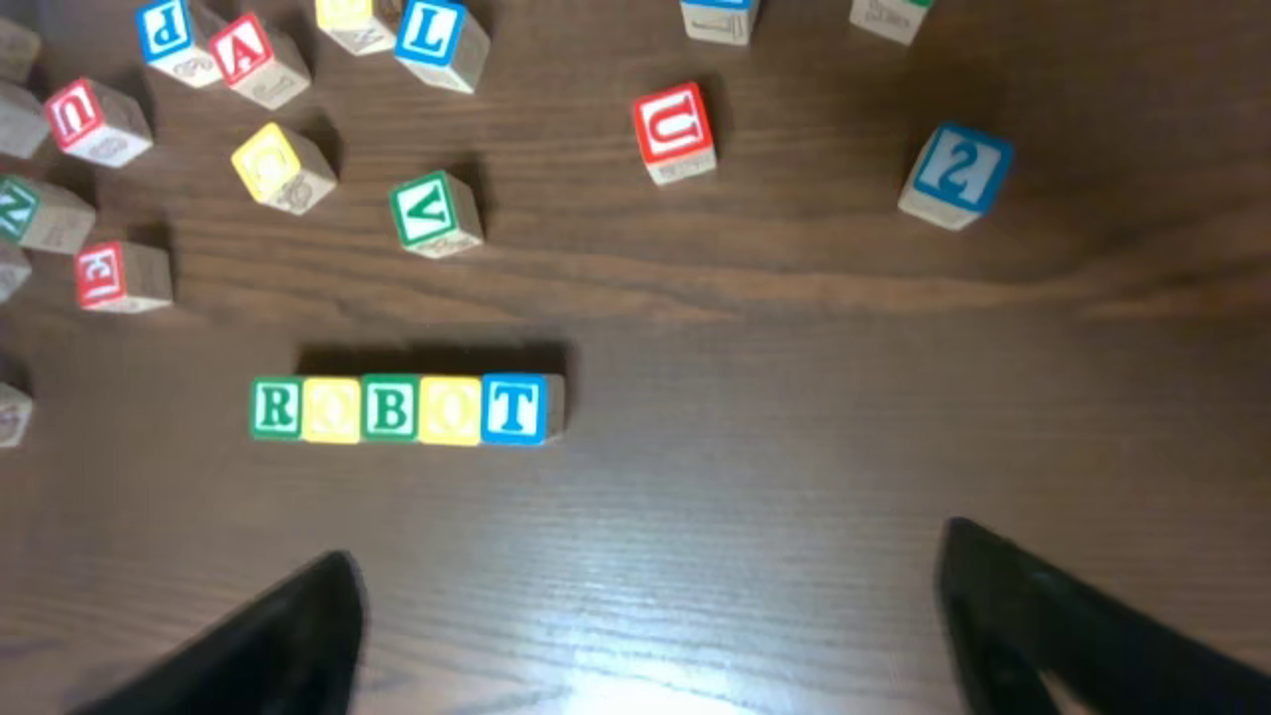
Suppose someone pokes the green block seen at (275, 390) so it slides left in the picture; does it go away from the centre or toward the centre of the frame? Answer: away from the centre
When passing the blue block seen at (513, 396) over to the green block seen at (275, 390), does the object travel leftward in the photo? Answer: yes
